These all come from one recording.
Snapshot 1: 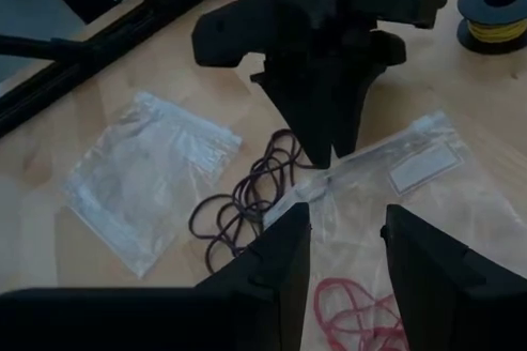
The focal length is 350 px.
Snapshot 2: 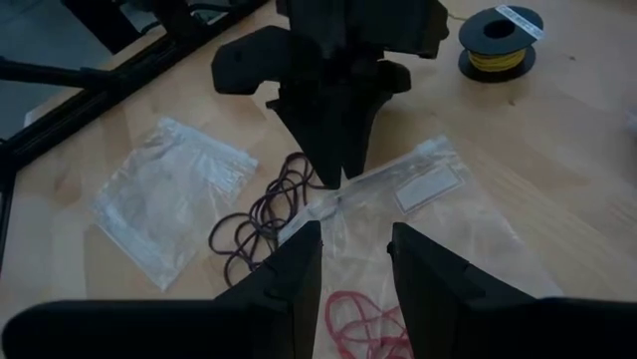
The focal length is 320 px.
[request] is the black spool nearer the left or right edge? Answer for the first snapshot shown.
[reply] right
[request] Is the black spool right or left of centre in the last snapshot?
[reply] right
